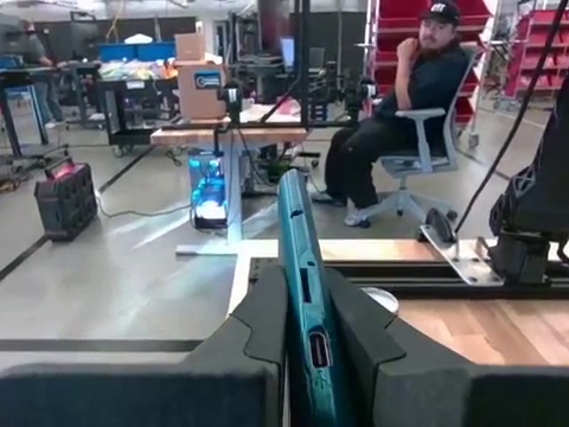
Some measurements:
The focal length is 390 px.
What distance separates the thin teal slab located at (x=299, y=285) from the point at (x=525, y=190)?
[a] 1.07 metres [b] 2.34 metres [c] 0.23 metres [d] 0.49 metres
[d]
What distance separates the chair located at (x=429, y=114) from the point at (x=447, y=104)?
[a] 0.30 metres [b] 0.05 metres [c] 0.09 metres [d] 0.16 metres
[d]
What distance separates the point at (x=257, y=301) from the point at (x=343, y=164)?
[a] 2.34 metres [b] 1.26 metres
[a]
